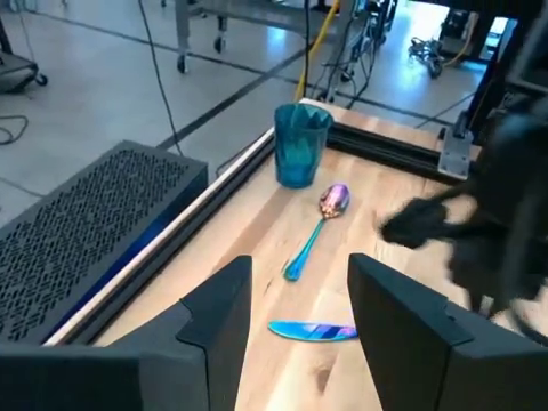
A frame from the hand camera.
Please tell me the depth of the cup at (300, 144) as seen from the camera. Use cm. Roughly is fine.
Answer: 56 cm
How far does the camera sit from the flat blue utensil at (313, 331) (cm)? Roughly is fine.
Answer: 41 cm
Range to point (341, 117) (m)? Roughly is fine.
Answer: 0.81 m
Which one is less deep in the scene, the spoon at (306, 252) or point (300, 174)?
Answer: the spoon at (306, 252)
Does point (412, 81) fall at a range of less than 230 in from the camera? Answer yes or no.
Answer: yes
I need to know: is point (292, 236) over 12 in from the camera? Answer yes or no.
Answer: yes
